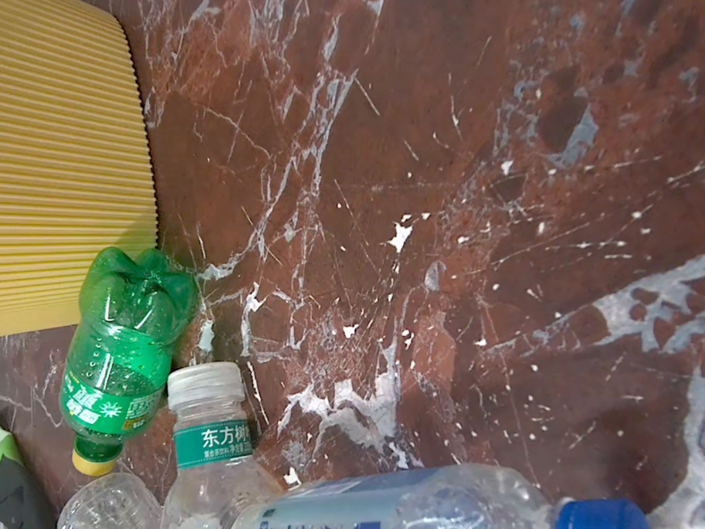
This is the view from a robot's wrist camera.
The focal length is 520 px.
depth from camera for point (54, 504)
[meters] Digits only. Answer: 0.51
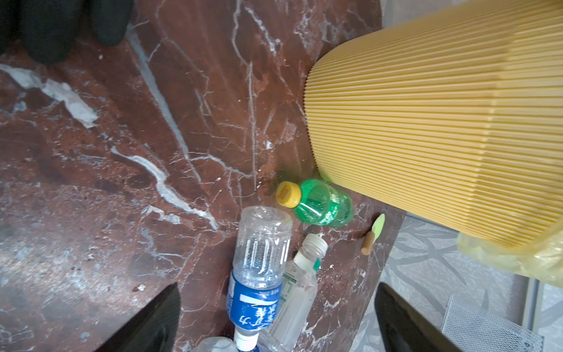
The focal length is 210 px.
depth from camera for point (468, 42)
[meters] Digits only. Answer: 0.17
